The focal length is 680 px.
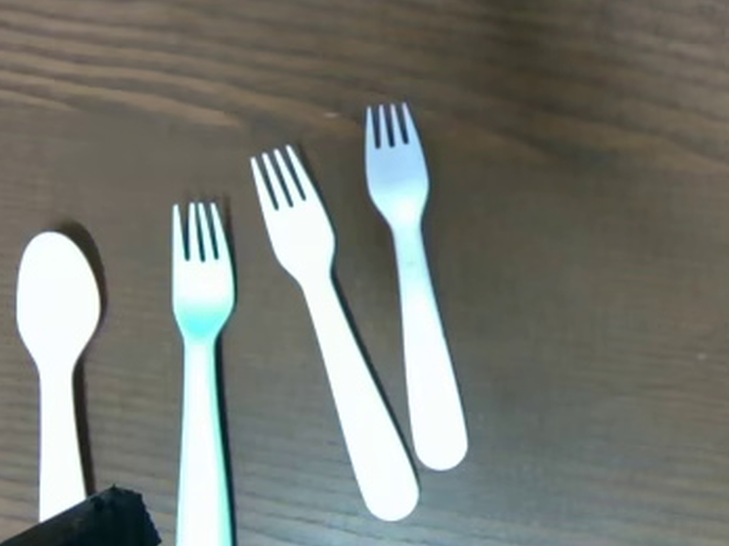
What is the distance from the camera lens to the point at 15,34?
12.99 inches

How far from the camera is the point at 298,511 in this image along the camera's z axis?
28.6 centimetres

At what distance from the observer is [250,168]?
30.9 centimetres

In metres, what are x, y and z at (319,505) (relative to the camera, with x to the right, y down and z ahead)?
(-0.018, 0.096, 0.285)

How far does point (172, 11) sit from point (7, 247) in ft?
0.415

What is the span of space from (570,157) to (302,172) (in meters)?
0.118

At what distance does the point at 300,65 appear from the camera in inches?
12.34

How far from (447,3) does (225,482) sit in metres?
0.231

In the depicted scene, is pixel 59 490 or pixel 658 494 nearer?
pixel 658 494

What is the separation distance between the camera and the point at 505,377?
0.284m

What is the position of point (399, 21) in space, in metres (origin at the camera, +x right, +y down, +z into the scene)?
(0.017, -0.114, 0.312)

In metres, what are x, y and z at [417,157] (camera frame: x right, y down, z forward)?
(0.024, -0.050, 0.296)

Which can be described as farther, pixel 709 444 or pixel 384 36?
pixel 384 36

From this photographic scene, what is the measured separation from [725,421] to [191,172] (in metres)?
0.255

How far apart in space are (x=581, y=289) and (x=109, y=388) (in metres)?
0.204

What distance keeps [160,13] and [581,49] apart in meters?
0.191

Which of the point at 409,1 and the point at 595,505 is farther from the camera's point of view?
the point at 409,1

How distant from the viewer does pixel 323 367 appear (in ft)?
0.962

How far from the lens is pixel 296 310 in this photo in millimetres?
298

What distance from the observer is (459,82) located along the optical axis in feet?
0.999

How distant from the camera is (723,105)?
0.950 feet
